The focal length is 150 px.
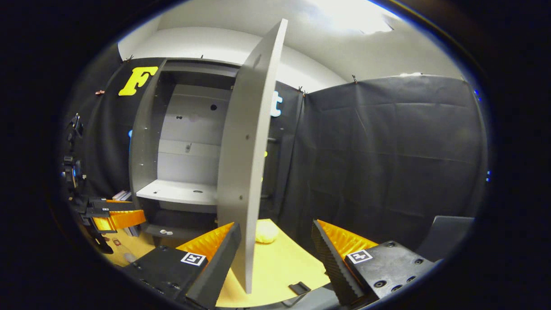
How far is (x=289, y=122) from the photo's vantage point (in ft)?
4.840

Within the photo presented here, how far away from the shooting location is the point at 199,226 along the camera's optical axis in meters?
0.597

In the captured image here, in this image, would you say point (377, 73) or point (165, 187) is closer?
point (165, 187)

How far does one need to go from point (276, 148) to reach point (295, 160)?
0.258 meters

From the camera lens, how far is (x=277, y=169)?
4.649ft

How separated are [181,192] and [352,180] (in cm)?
106.4

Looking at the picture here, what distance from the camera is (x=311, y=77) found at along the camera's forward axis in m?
2.042

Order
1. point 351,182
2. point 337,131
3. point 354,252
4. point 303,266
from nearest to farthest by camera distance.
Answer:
1. point 354,252
2. point 303,266
3. point 351,182
4. point 337,131

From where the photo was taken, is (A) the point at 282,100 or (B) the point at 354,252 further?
(A) the point at 282,100

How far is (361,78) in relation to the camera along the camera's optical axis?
95.50 inches

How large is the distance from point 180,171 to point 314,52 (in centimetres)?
298.6

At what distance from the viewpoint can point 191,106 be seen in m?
0.708

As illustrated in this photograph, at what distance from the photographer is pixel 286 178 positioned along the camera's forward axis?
148.6cm

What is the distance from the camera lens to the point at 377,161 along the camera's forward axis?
31.31 inches

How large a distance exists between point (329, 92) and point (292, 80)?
67.8cm

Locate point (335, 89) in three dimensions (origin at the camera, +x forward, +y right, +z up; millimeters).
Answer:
(1170, 569, 713)

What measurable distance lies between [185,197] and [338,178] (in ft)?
3.352

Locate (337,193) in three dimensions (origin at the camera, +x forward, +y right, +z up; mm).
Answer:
(1016, 479, -340)

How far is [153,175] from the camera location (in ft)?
1.828

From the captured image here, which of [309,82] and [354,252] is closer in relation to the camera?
[354,252]

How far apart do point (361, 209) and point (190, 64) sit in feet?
4.511

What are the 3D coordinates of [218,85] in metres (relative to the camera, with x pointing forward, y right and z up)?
(0.719, -0.340, 0.465)

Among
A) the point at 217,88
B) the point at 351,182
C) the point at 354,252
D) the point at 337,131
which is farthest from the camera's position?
the point at 337,131
